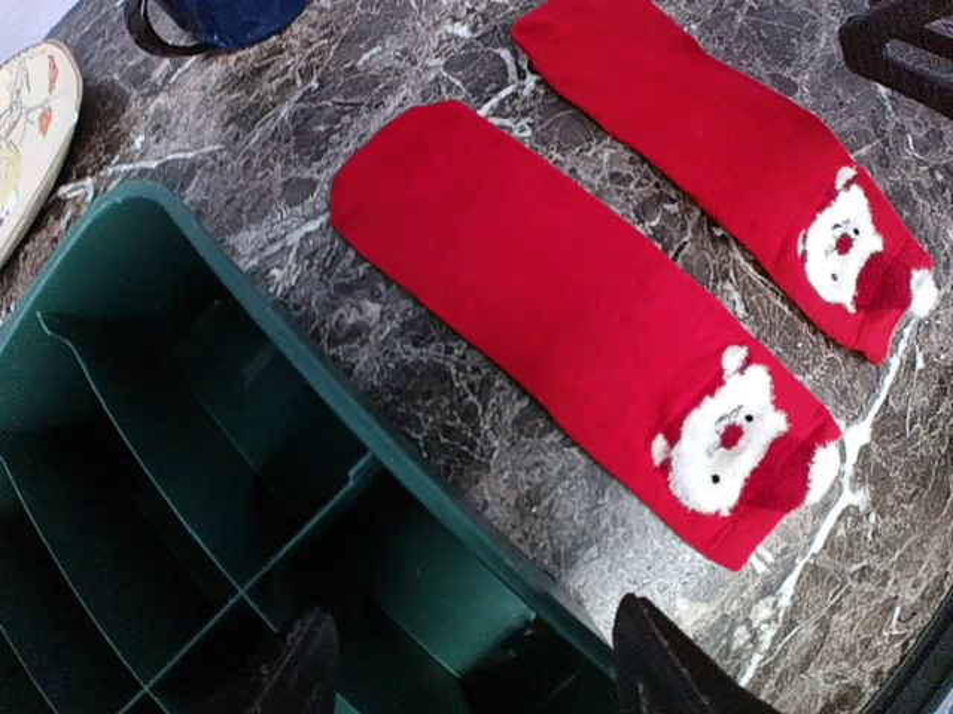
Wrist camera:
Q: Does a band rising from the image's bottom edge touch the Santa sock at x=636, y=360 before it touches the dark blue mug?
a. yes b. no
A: a. yes
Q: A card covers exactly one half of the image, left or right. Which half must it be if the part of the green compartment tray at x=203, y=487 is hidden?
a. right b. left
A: b. left
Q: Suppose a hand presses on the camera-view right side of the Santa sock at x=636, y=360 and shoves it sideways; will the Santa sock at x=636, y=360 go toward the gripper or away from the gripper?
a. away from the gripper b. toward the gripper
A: b. toward the gripper
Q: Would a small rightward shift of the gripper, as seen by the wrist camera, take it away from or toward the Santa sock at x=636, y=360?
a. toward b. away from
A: a. toward
